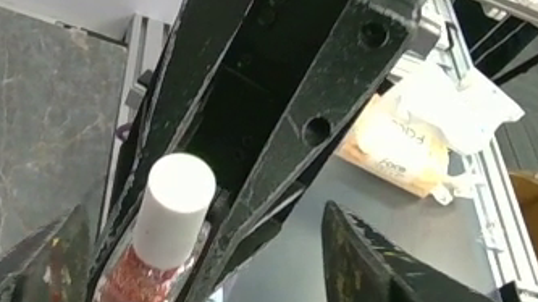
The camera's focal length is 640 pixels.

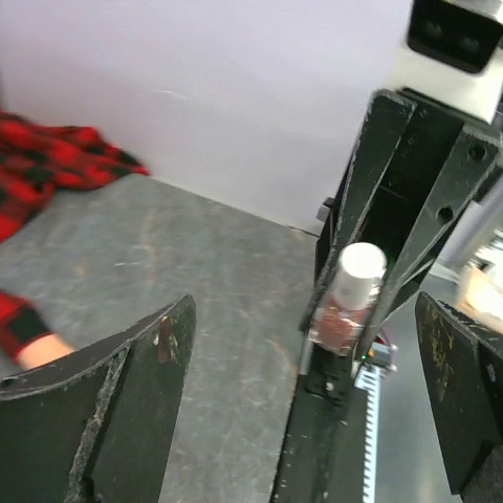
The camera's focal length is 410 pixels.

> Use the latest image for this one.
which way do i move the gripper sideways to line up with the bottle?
right
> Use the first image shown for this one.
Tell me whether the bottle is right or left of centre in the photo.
left
